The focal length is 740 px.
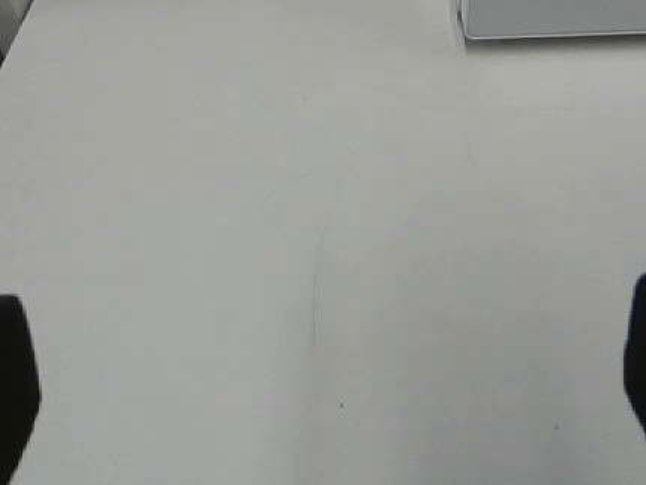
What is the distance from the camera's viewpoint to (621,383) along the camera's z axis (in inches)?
14.98

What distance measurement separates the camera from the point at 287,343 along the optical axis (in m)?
0.409

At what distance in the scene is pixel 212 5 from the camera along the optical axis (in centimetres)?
59.1

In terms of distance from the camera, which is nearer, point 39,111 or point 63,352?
point 63,352

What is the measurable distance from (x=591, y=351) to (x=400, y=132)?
186 millimetres

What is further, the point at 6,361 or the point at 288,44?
the point at 288,44

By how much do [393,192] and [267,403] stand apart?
153mm

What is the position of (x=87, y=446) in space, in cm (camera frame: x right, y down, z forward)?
(-11.7, 10.1, 38.6)

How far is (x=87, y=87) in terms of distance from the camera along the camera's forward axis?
54.4 cm

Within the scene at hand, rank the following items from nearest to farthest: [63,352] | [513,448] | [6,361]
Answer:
[6,361]
[513,448]
[63,352]

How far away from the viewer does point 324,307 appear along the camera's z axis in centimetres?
42.0

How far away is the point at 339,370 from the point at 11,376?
291 mm

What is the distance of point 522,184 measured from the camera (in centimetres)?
45.8

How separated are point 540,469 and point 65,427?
0.236 m

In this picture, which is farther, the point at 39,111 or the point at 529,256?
the point at 39,111

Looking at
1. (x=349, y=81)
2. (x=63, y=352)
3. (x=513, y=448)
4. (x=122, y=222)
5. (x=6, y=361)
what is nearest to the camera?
(x=6, y=361)

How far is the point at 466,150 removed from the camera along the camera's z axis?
1.570 ft

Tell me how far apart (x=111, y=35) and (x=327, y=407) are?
357mm

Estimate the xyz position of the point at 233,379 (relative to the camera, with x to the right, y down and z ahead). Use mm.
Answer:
(-47, 71, 400)

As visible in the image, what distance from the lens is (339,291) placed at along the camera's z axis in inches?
16.74

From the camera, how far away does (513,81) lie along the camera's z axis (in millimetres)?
511

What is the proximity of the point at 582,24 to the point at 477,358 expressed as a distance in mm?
258

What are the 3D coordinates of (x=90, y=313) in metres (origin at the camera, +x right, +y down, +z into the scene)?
(-0.132, 0.040, 0.431)
